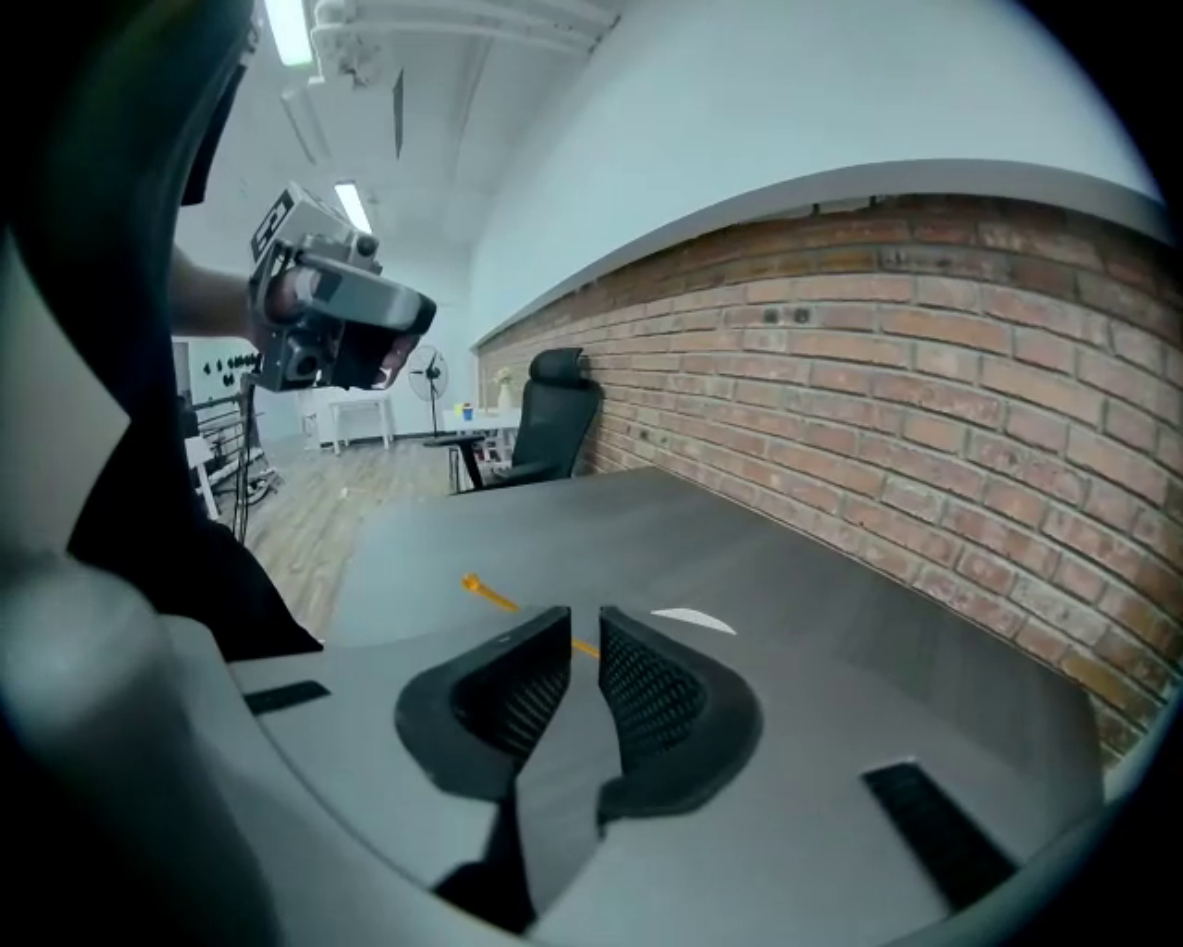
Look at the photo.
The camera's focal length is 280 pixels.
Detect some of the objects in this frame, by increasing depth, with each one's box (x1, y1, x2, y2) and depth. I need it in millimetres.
black office chair: [427, 348, 603, 490], 1247 mm
white table: [440, 409, 521, 490], 1585 mm
white table: [329, 390, 394, 455], 3518 mm

